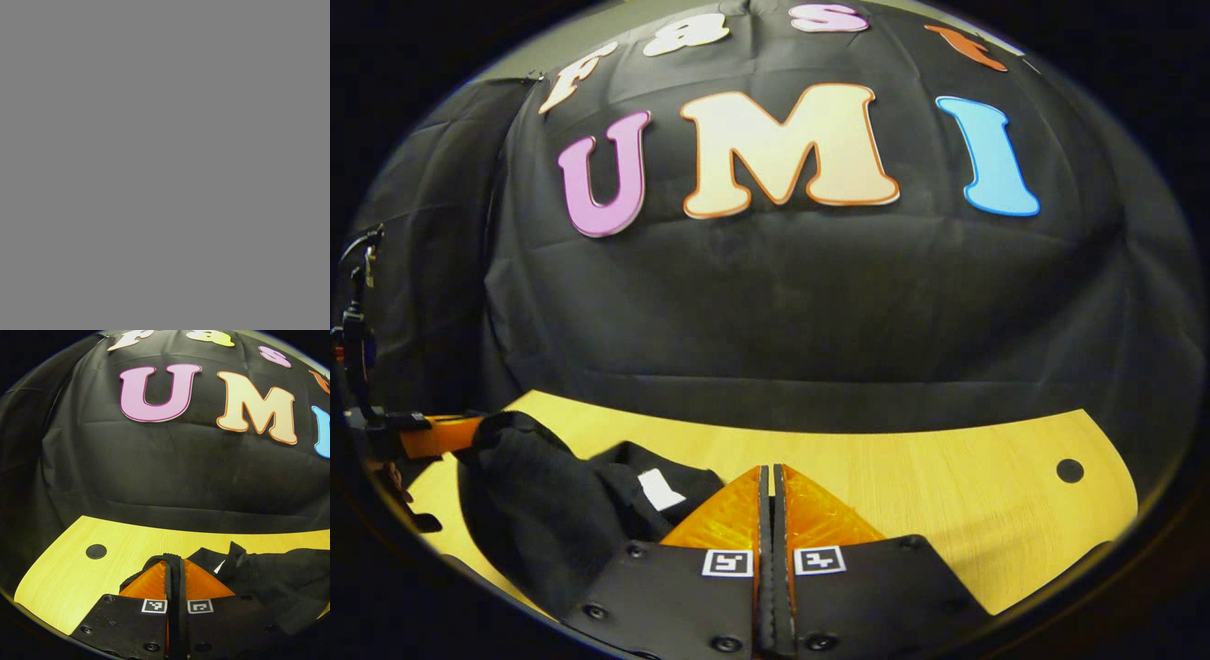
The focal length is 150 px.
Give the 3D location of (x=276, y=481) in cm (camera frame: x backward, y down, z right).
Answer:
(-41.2, -5.6, 40.0)

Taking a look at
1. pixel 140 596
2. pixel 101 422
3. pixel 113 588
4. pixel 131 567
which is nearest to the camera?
pixel 140 596

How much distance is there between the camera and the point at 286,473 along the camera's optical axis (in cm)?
38.4

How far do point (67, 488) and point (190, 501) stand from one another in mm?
543

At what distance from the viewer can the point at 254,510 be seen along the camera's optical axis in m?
0.49

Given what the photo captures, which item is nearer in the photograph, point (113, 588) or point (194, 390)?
point (113, 588)

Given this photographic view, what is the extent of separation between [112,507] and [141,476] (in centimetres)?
20.3

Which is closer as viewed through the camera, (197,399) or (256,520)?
(197,399)

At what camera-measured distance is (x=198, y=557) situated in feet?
0.89

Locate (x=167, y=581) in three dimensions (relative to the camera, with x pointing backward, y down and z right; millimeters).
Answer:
(-90, 73, 0)

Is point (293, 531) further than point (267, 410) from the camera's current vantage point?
Yes

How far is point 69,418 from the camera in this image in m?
0.44

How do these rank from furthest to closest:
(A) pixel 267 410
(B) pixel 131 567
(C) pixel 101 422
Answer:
1. (C) pixel 101 422
2. (A) pixel 267 410
3. (B) pixel 131 567

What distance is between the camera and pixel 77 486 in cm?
56.8

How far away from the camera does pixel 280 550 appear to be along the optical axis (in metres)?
0.27

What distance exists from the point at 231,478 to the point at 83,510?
65.3cm

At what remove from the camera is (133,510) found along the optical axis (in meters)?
0.56

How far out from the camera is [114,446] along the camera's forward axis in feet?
1.52

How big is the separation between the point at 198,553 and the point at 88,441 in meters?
0.56

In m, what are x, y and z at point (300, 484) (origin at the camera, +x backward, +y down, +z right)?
(-0.381, -0.049, 0.526)

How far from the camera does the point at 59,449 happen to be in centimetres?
48.2

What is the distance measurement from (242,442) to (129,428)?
1.238ft

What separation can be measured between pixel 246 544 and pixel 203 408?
1.542 feet
